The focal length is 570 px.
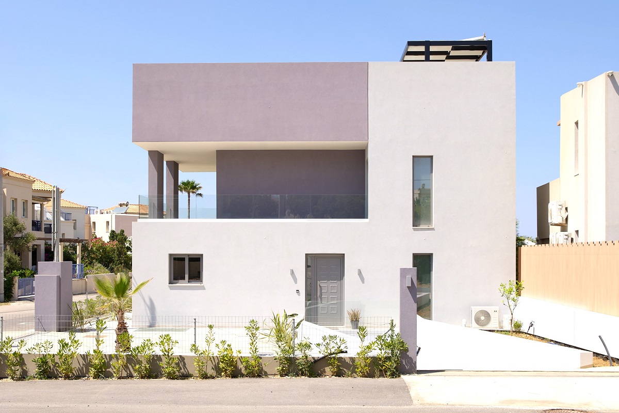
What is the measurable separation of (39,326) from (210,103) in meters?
7.81

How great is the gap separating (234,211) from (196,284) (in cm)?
247

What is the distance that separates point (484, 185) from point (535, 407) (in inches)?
367

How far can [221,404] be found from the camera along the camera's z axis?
30.1 ft

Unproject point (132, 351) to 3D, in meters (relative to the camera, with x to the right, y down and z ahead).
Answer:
(-3.42, 2.80, 11.05)

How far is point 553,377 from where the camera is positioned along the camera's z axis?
10.6m

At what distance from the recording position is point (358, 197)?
17422mm

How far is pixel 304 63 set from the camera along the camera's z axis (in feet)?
57.1

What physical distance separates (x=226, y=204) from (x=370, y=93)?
552 cm

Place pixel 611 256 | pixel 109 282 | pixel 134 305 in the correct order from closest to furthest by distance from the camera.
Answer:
pixel 611 256 < pixel 109 282 < pixel 134 305

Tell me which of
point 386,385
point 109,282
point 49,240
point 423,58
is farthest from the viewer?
point 49,240

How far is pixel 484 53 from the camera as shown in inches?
790

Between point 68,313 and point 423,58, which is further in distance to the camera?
point 423,58

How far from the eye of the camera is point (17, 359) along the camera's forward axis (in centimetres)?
1112

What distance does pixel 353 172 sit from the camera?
1900cm

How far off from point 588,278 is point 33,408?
11.6 meters

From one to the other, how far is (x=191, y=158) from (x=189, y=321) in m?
6.80

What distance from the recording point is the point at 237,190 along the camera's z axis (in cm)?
1889

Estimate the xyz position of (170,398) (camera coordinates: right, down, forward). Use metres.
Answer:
(-2.32, 3.20, 9.49)

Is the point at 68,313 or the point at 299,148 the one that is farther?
the point at 299,148

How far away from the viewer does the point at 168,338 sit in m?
11.0

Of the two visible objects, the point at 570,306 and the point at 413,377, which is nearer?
the point at 413,377

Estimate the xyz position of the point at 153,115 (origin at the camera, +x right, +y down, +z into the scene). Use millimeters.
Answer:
(-4746, -2762, 17391)
